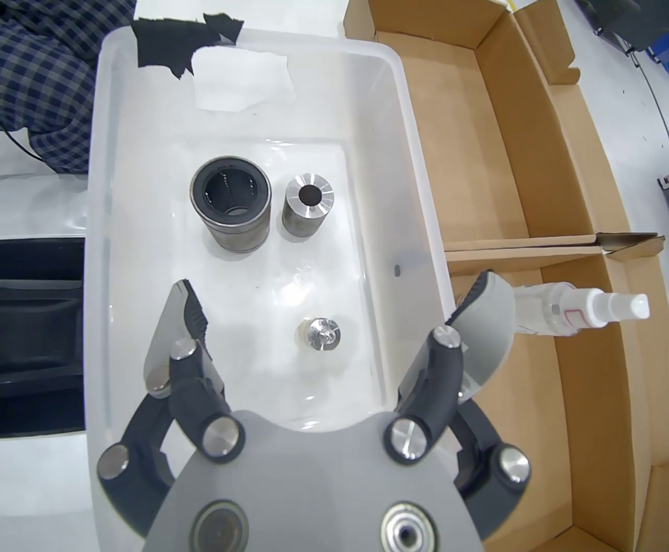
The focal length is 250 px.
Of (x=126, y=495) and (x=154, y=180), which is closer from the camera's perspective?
(x=126, y=495)

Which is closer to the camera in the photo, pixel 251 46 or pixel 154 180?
pixel 251 46

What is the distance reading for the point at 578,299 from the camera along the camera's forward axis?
154 mm

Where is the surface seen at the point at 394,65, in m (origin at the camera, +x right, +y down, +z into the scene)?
(0.051, -0.145, 0.173)

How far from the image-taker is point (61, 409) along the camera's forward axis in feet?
1.275

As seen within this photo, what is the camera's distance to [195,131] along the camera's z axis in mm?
214

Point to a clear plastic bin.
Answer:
(413, 172)

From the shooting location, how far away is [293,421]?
209 millimetres

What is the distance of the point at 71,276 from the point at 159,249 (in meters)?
0.493

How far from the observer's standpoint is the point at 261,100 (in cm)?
19.4

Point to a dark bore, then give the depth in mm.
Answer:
[310,194], 197 mm

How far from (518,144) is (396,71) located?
0.233m

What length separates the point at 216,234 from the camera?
180mm

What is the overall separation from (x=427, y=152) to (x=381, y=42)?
0.535ft

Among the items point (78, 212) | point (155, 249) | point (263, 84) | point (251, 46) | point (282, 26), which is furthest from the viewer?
point (78, 212)

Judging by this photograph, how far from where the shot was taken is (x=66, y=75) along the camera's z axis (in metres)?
0.310

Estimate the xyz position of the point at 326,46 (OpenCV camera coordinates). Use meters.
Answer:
(0.002, -0.149, 0.162)

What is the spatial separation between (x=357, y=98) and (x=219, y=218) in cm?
15.1

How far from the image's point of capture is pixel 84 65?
0.333 m

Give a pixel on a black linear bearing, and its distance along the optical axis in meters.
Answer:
(229, 204), 0.193 meters
